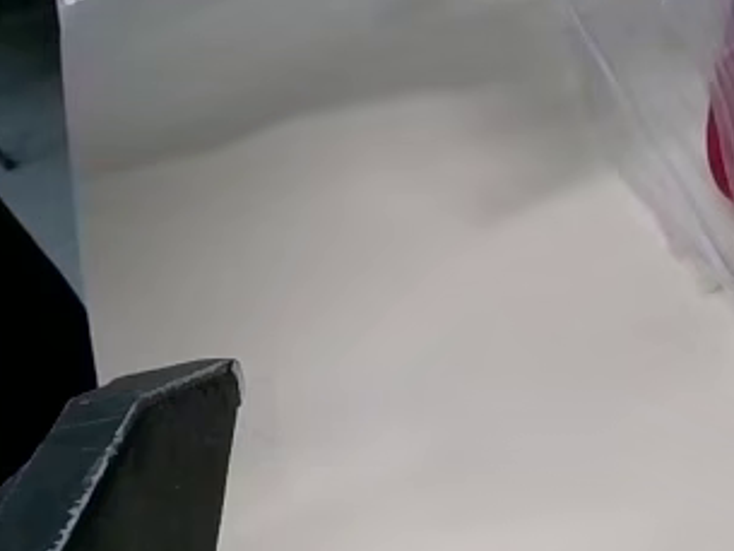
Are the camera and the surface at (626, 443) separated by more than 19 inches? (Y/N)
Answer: N.
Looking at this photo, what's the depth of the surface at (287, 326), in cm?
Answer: About 27.8 centimetres.
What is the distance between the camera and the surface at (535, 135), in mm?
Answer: About 300 millimetres.
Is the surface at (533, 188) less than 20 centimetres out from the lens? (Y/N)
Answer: N.
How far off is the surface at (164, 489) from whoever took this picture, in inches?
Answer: About 3.0 inches.
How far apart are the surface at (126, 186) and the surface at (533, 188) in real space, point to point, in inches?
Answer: About 6.1 inches.
